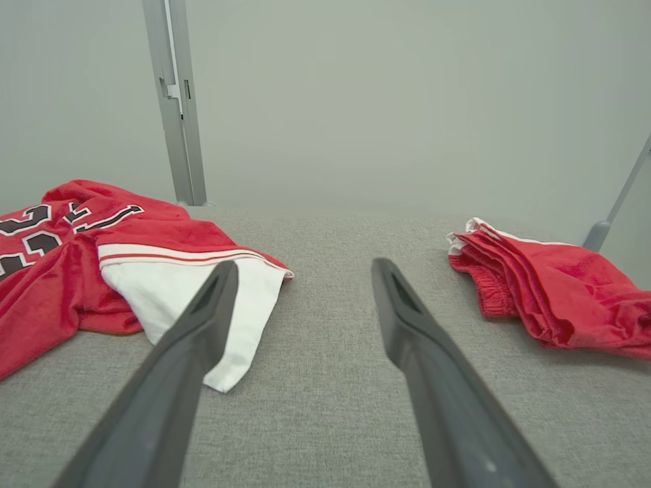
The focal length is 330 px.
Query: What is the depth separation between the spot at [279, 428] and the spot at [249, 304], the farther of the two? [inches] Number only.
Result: 1.8
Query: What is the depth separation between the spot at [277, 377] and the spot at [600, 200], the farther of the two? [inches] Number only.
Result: 23.7
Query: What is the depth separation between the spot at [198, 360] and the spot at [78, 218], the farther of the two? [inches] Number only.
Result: 7.5
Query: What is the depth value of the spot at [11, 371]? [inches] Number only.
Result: 7.7
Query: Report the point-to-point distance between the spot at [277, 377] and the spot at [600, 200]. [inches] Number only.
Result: 36.3
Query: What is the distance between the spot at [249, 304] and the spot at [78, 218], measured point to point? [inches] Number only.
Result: 6.8
